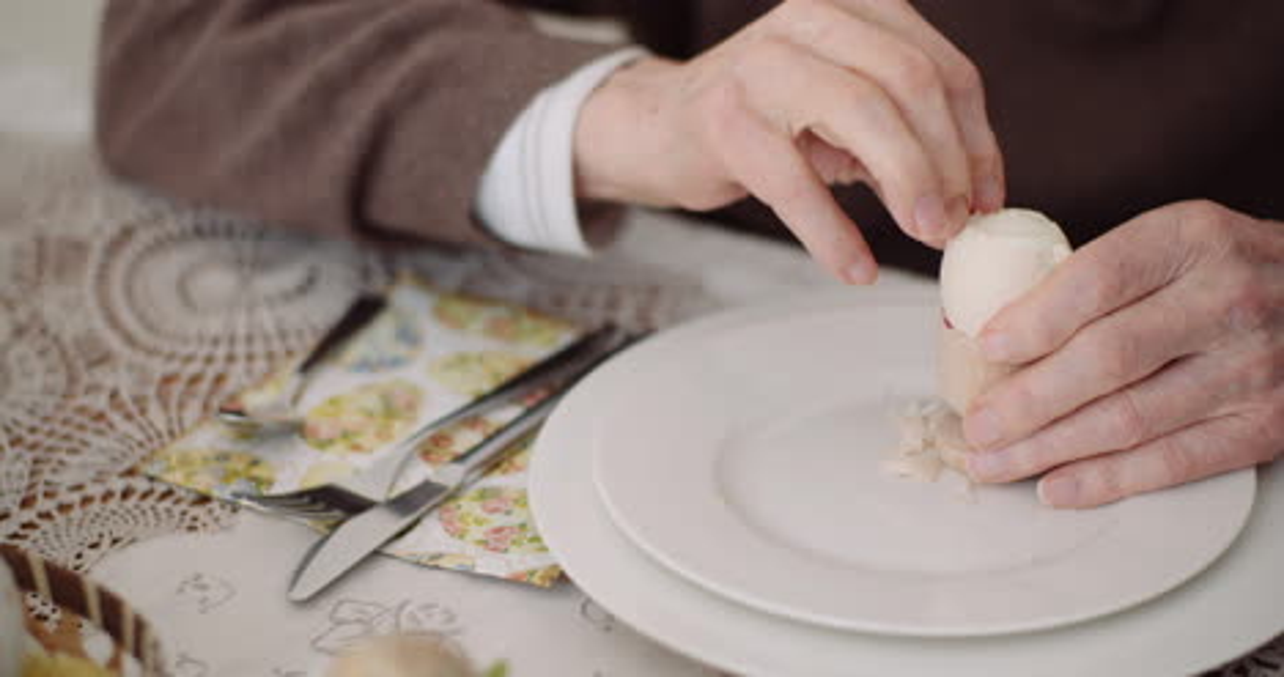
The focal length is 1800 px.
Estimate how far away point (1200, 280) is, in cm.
58.2
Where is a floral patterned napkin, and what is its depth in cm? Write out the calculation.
Position in the image: (385, 409)
Opposite edges: (144, 464), (517, 409)
Apparent size = sqrt((517 - 144)**2 + (464 - 409)**2) = 377 px
Physical size ~ 13.8 cm
Distance = focal length * physical size / apparent size = 1800 * 13.8 / 377 = 65.9 cm
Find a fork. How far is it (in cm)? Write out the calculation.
Position in the image: (410, 445)
Opposite edges: (256, 508), (624, 333)
Apparent size = sqrt((624 - 256)**2 + (508 - 333)**2) = 407 px
Physical size ~ 13.7 cm
Distance = focal length * physical size / apparent size = 1800 * 13.7 / 407 = 60.6 cm
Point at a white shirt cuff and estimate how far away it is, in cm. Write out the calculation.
Position in the image: (544, 165)
Opposite edges: (514, 242), (591, 61)
Apparent size = sqrt((591 - 514)**2 + (242 - 61)**2) = 197 px
Physical size ~ 8.0 cm
Distance = focal length * physical size / apparent size = 1800 * 8.0 / 197 = 73.1 cm
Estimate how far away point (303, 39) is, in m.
0.77
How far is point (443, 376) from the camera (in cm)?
68.5
